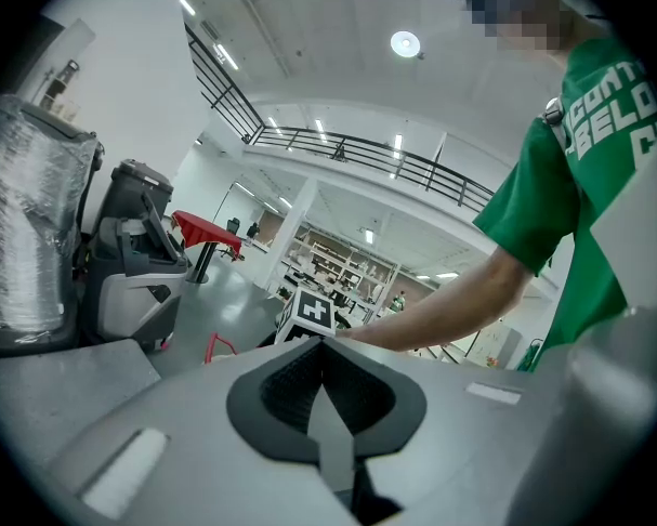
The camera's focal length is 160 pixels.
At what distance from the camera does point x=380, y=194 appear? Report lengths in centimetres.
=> 257.5 centimetres.
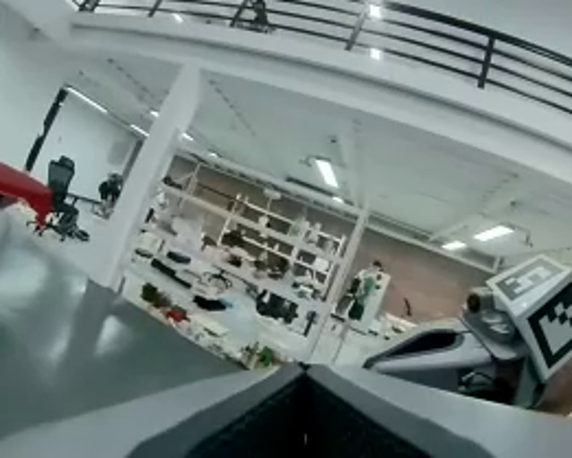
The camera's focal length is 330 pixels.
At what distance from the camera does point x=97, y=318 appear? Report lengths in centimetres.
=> 238.2 centimetres.
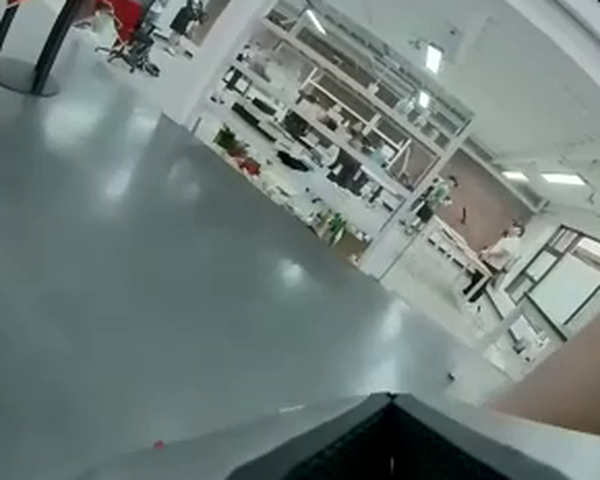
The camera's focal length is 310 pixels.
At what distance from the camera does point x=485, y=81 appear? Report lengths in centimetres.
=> 349.6 centimetres.
